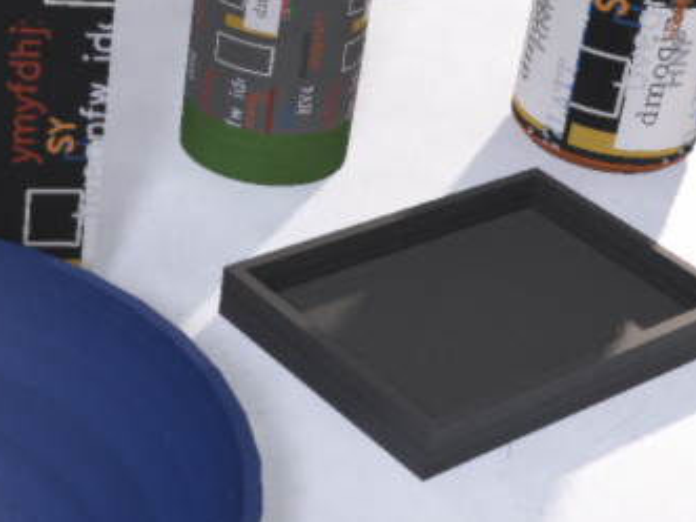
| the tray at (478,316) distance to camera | 420 millimeters |
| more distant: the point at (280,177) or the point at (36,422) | The point at (280,177) |
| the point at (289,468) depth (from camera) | 367 millimeters |
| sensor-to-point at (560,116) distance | 489 millimeters |
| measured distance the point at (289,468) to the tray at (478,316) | 73 millimeters |
